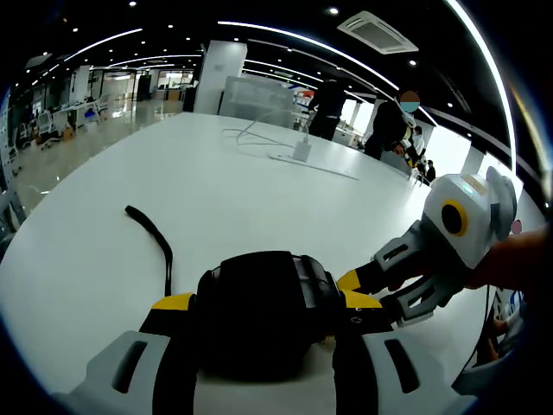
How much depth separates the surface at (185,299) from the surface at (195,179)?
a) 0.4 metres b) 0.1 metres c) 0.3 metres d) 0.2 metres
d)
camera to the surface at (384,87) distance pls
a) 5.9 metres b) 3.7 metres
b)
Could you work out the distance between the surface at (375,71) and the surface at (384,87)?
a) 0.7 metres b) 1.5 metres c) 1.0 metres
c)
Camera-to-surface at (299,175) range?
a) 0.2 metres b) 0.4 metres
b)
Distance of the surface at (375,71) from the lens?
a) 3.0 metres b) 9.1 metres c) 5.2 metres d) 15.7 metres
a)
